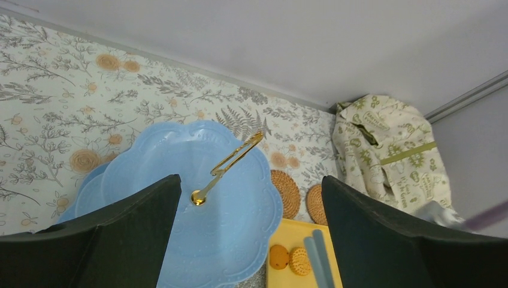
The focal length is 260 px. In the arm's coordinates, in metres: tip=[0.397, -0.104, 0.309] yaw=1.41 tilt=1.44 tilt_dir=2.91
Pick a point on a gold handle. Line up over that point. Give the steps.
Gold handle: at (198, 196)
Spot straight below the gripper: (200, 220)
Offset right in the picture ≈ -0.005 m
Offset up in the picture ≈ 0.020 m
Picture right, in the arm's axes = (cos(yaw), sin(yaw)) = (cos(1.41), sin(1.41)) = (0.160, 0.987)
Picture up, in the arm's axes = (-sin(yaw), cos(yaw)) = (-0.987, 0.160)
Move = offset right * picture right + offset up * picture up = -0.005 * (0.160, 0.987) + 0.020 * (-0.987, 0.160) = (-0.021, -0.002) m
New position = tip + move = (0.397, -0.104) + (-0.021, -0.002) = (0.376, -0.106) m
Distance to move = sqrt((-0.021)^2 + (-0.002)^2) = 0.021 m
Lined up to begin with (within 0.02 m)? 0.021 >= 0.02, so no
